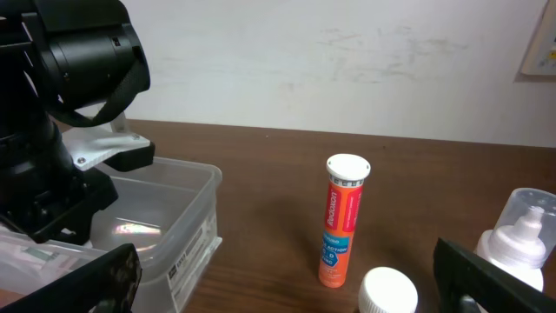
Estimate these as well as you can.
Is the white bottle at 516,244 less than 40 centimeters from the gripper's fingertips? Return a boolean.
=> True
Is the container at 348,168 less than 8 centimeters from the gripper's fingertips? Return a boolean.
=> False
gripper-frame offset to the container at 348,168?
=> Right: 5.6 centimeters, down: 2.9 centimeters and forward: 12.5 centimeters
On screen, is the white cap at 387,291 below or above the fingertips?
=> Below
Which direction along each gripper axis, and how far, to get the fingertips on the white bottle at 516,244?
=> Right: 15.6 centimeters, down: 5.7 centimeters and forward: 7.0 centimeters
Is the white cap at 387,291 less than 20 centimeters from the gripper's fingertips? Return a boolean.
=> True
